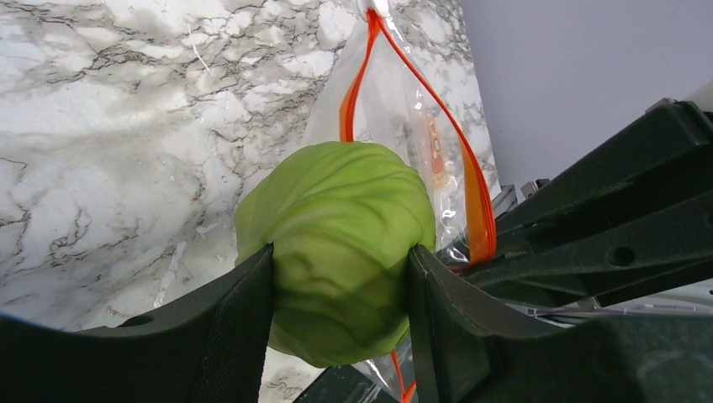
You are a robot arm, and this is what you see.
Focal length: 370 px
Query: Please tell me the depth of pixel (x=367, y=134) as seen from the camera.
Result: approximately 43.6 cm
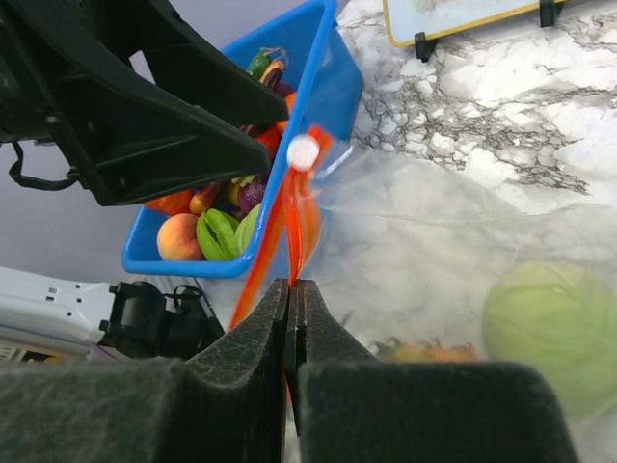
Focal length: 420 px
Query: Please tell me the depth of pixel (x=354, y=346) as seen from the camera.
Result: approximately 8.5 cm
